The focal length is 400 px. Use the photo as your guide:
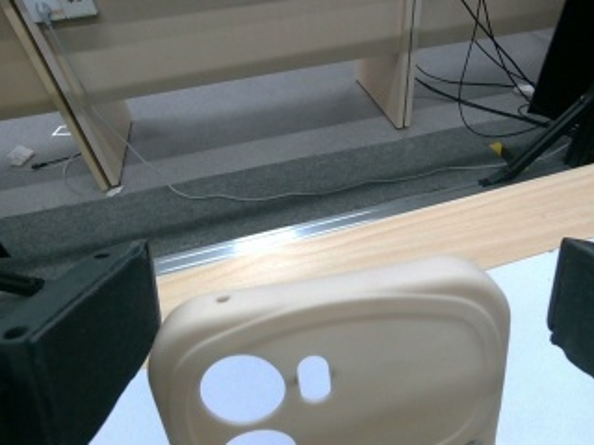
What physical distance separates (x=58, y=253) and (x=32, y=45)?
2.109 ft

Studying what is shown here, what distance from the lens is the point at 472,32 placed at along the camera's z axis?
4.748 ft

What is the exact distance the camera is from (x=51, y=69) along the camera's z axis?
1.286 metres

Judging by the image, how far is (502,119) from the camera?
1.648 meters

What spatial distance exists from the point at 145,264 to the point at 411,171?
4.872 ft

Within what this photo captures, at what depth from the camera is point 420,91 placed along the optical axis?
191.6cm

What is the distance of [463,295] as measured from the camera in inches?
3.13

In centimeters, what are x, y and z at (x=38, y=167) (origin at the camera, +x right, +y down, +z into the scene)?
(-110.4, -23.4, 178.0)

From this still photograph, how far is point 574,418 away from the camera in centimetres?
20.9

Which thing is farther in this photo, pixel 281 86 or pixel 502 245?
pixel 281 86

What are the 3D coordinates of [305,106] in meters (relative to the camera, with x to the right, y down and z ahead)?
(0.043, -0.556, 1.932)

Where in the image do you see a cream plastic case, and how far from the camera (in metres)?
(346, 362), 0.083 metres

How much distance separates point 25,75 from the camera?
1293 millimetres

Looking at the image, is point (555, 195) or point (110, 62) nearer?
point (555, 195)

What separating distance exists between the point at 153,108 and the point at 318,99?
84.5 cm

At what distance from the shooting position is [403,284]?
7.9 centimetres

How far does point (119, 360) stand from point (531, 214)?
0.370 m

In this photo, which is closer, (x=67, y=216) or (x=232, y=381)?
(x=232, y=381)
